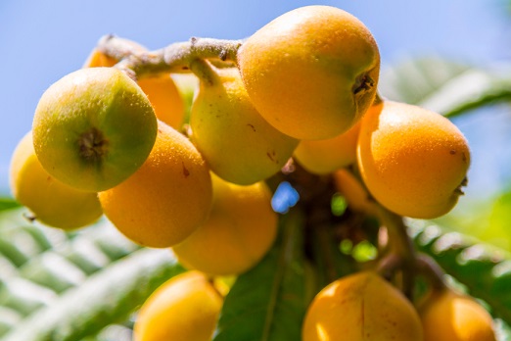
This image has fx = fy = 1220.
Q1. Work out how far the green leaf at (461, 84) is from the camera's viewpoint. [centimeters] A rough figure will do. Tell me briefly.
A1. The z-distance from the camera to the green leaf at (461, 84) is 58 cm.

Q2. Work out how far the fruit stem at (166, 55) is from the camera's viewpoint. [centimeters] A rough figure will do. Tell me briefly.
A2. The z-distance from the camera to the fruit stem at (166, 55) is 37 cm.

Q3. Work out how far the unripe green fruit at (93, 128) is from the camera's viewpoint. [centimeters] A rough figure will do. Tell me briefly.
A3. The z-distance from the camera to the unripe green fruit at (93, 128) is 33 cm.

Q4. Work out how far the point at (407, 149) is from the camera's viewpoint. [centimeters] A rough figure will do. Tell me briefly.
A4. The z-distance from the camera to the point at (407, 149) is 36 cm.

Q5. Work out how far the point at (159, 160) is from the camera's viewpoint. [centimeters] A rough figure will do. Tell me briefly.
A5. The z-distance from the camera to the point at (159, 160) is 35 cm.

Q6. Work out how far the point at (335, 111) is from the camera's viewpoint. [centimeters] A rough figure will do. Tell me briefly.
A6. The z-distance from the camera to the point at (335, 111) is 34 cm.

